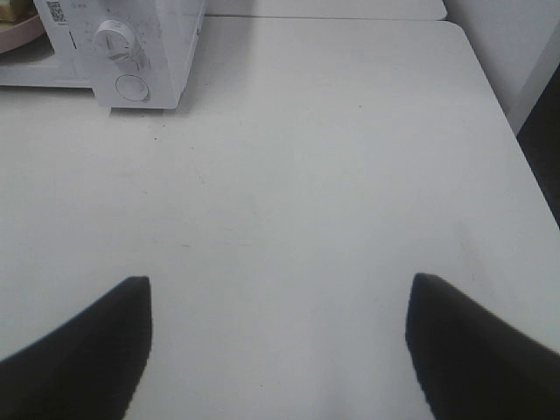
The move that takes the tool tip to the qr sticker, in its own frame, is 21.2 cm to the left, 8.2 cm up and 37.0 cm forward.
In the wrist camera view, aligning the jaws with the microwave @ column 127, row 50 takes a move of 14.6 cm to the left and 4.8 cm up.
The axial distance from the jaws to the microwave is 36.7 cm.
